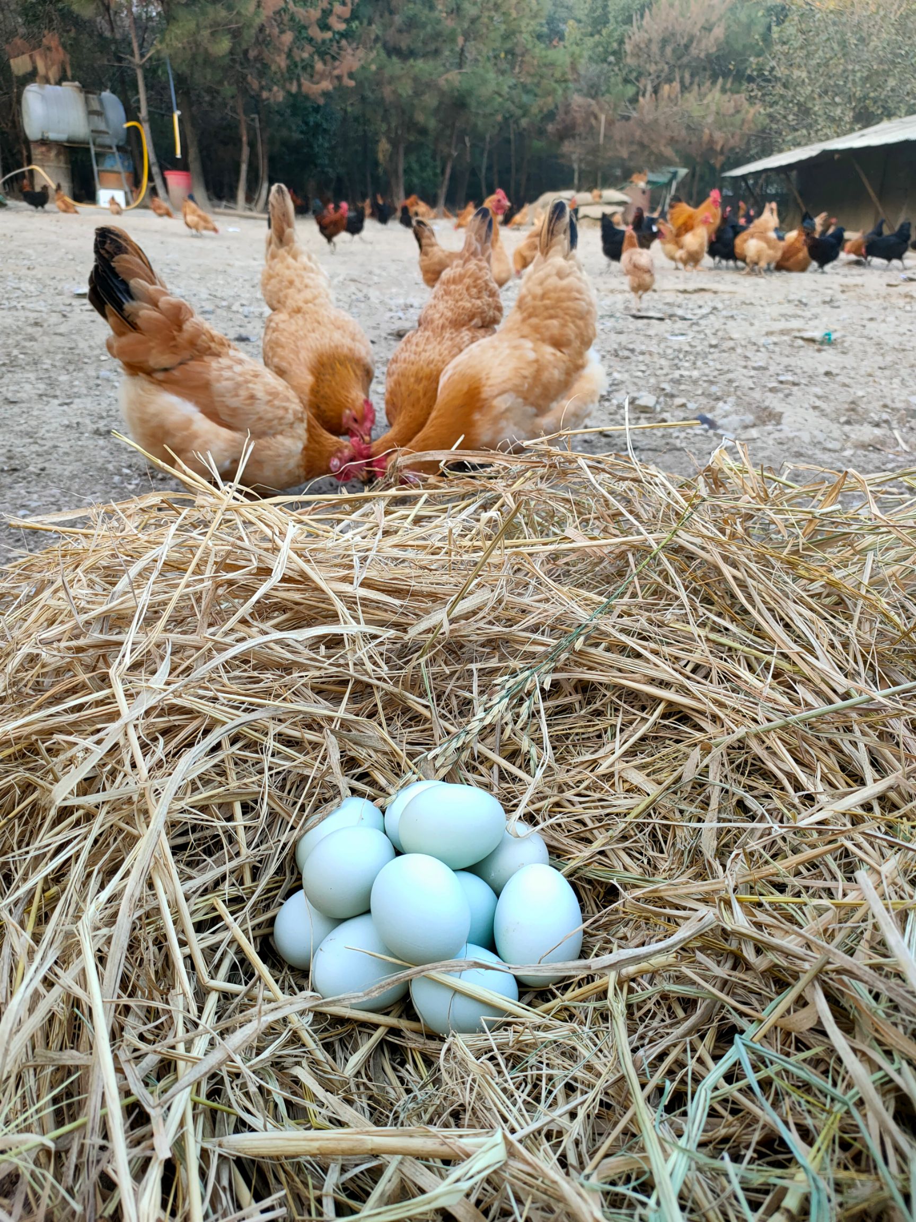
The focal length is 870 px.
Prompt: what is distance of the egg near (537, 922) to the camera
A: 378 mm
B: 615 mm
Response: A: 378 mm

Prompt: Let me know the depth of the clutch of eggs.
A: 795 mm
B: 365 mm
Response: B: 365 mm

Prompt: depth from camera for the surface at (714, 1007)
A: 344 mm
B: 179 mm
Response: A: 344 mm

